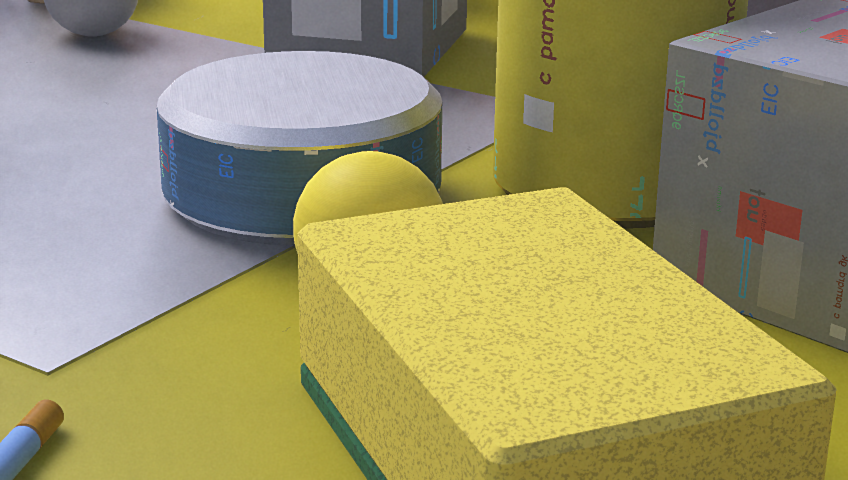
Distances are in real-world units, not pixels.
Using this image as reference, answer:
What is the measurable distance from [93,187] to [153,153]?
34 millimetres

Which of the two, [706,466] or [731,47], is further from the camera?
[731,47]

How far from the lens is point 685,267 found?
0.393 meters

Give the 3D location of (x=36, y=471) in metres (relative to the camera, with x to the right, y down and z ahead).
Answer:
(-0.082, 0.049, 0.312)

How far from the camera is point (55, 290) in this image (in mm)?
392

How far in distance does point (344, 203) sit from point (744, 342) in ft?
0.395

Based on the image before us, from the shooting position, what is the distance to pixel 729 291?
38.5 cm

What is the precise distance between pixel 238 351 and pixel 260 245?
2.49 inches

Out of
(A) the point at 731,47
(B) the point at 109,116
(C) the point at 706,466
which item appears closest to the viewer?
(C) the point at 706,466

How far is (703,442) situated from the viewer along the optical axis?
25.9 cm

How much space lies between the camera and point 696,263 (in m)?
0.390

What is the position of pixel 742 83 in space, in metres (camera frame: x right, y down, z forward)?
(0.078, -0.039, 0.365)

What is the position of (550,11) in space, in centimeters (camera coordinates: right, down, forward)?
(3.6, -6.4, 41.7)

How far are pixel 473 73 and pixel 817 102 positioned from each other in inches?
9.58

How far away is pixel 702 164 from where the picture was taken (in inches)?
14.95

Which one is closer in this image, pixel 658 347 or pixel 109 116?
pixel 658 347

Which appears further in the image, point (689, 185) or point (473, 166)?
point (473, 166)

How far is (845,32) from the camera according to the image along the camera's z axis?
1.266ft

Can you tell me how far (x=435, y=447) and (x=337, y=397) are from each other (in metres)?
0.057

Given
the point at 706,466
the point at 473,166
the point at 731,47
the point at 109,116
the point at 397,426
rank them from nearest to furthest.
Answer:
the point at 706,466, the point at 397,426, the point at 731,47, the point at 473,166, the point at 109,116

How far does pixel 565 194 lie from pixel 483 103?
19.7cm

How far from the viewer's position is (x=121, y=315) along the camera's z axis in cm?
37.8

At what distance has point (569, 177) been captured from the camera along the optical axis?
1.415ft
